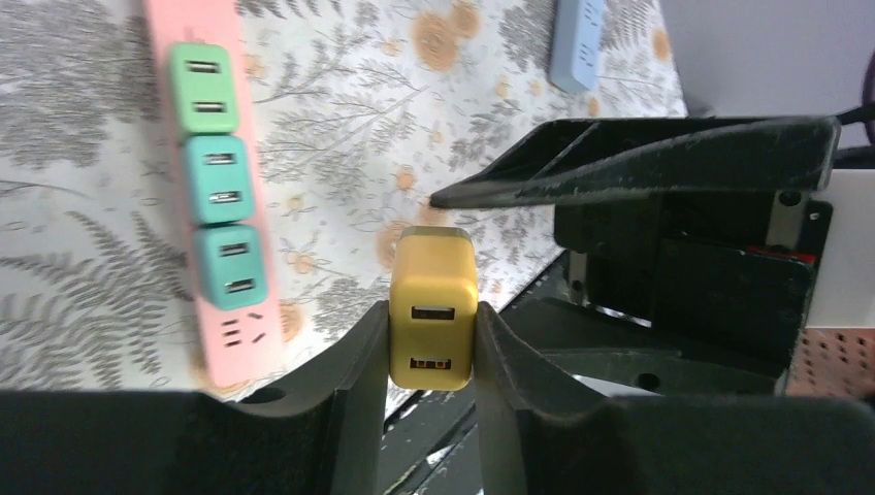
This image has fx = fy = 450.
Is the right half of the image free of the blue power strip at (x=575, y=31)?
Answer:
No.
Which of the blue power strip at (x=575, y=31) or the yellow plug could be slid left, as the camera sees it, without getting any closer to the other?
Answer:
The yellow plug.
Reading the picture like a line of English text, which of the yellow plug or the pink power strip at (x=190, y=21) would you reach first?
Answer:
The pink power strip.
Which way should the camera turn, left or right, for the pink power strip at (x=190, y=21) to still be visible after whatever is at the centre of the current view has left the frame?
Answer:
Left.
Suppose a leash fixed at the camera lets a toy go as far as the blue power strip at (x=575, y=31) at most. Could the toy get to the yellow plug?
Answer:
Yes.
